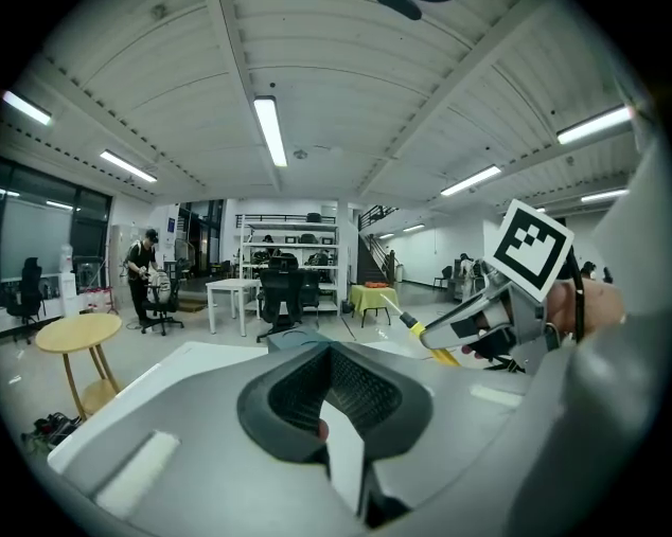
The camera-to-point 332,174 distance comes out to 10 ft.
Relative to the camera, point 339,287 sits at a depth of 11 ft.
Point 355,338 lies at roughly 7 ft from the camera.
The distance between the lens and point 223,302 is 11 ft.
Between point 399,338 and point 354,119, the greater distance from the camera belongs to point 399,338.
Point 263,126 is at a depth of 4 ft.
